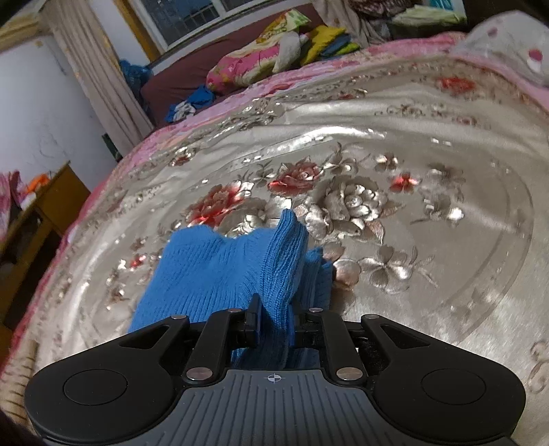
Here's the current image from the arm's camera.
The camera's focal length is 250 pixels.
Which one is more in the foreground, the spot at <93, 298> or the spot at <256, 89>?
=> the spot at <93, 298>
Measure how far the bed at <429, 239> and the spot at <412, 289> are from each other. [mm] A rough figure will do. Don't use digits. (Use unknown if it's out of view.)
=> fifty-four millimetres
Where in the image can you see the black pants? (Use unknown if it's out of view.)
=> unknown
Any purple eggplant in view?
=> no
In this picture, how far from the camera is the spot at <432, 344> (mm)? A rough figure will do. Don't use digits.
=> sixty-three millimetres
